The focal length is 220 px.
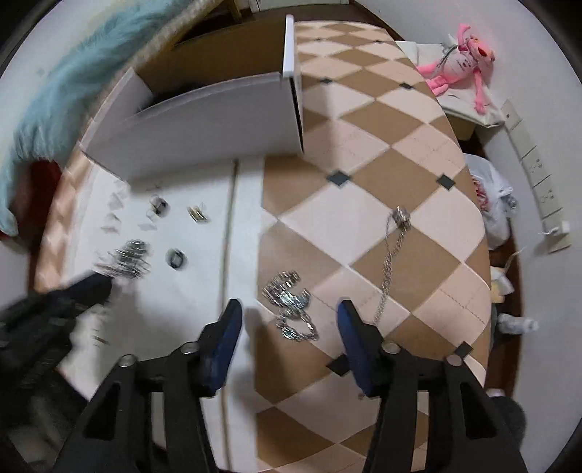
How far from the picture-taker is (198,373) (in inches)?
2.67

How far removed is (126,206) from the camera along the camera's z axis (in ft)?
0.570

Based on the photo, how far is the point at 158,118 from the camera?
0.106 metres

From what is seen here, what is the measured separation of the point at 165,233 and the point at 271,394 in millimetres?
140

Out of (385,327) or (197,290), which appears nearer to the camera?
(385,327)

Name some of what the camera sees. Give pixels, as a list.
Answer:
- white plastic bag (486, 197)
- pink plush toy (462, 61)
- thin silver necklace (387, 267)
- bunched silver chain (291, 310)

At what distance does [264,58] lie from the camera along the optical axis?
16.2cm

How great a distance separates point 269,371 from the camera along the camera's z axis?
0.123 m

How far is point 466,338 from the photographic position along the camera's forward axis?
106mm

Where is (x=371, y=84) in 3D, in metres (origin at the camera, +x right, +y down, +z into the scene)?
(0.081, -0.160, 0.167)

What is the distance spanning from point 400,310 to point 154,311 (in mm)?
172

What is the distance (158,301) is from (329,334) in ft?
0.409

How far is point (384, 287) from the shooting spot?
0.125 metres

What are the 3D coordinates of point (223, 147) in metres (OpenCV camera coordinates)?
(-0.048, -0.073, 0.146)

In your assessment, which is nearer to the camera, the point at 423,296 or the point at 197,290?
the point at 423,296

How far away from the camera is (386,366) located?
0.068m

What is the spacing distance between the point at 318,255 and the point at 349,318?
5.0 cm
